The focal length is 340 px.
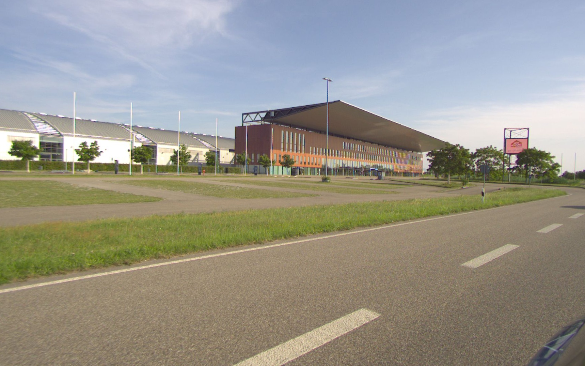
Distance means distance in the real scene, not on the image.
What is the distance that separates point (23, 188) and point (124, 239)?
26138 mm

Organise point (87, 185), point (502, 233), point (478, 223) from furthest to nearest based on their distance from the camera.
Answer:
point (87, 185)
point (478, 223)
point (502, 233)

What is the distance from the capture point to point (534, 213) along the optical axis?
15404 millimetres

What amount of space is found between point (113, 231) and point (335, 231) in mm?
5712

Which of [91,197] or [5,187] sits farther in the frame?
[5,187]

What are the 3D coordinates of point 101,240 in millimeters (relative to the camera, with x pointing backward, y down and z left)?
(-7423, 1222, 4252)

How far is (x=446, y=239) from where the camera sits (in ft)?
27.9

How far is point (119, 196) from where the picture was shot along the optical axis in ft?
78.7

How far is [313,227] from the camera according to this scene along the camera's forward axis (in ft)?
30.7

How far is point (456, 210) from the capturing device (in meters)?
15.8

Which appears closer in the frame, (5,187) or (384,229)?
(384,229)

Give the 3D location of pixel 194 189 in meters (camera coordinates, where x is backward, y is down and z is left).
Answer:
(-32.89, 0.67, 9.62)

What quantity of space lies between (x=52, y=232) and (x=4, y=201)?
1511 centimetres

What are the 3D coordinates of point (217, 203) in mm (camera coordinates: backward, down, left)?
(-22591, 1328, 5064)

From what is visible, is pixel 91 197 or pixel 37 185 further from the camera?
pixel 37 185

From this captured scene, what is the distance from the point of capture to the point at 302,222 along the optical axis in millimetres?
10201

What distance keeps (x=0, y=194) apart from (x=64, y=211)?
30.3 ft

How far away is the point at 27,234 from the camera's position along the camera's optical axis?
7851mm

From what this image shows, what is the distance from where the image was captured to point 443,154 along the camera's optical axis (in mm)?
72758

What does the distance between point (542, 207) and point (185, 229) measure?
18.9 m

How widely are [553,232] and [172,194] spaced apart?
950 inches

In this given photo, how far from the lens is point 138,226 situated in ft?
31.7

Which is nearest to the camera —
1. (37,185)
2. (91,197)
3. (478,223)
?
(478,223)
